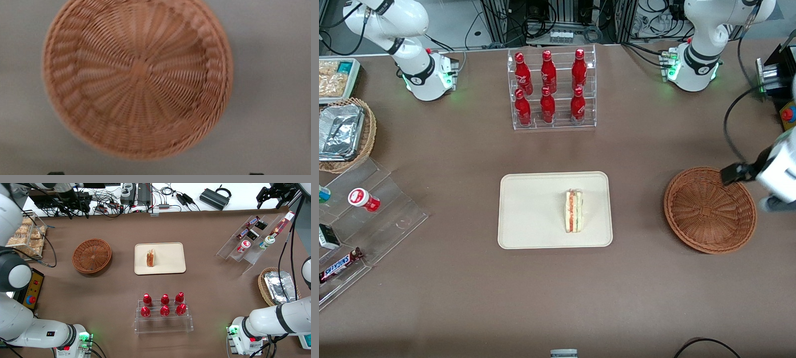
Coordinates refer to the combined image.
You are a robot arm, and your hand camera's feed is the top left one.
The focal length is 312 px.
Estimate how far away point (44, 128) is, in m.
0.561
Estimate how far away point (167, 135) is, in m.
0.528
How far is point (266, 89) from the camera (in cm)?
54.0
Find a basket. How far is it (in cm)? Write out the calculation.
Location: (138, 66)
Edge pixels: (52, 23), (224, 109)
Apparent size = √((224 − 52)² + (109 − 23)²) = 192 px
True size ≈ 29.1 cm
Distance from the camera = focal length × true size ÷ apparent size = 312 × 29.1 ÷ 192 = 47.3 cm
